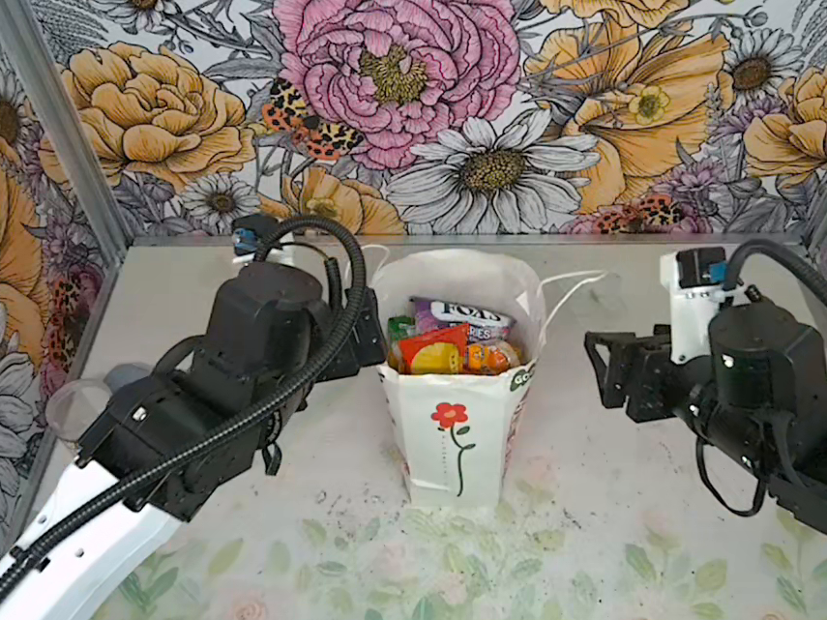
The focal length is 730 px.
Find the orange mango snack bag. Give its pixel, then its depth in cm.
(481, 358), 82.6 cm
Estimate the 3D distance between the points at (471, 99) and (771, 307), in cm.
65.6
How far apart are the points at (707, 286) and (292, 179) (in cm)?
76.5
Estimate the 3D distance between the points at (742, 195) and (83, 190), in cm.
105.7
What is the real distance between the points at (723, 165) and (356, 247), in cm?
86.0
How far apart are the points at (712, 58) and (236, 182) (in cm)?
73.7
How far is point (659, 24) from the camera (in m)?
0.988
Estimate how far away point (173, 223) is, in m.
1.232
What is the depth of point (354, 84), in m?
1.043
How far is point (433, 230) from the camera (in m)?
1.263
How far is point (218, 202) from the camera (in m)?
1.206
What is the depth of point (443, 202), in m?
1.212
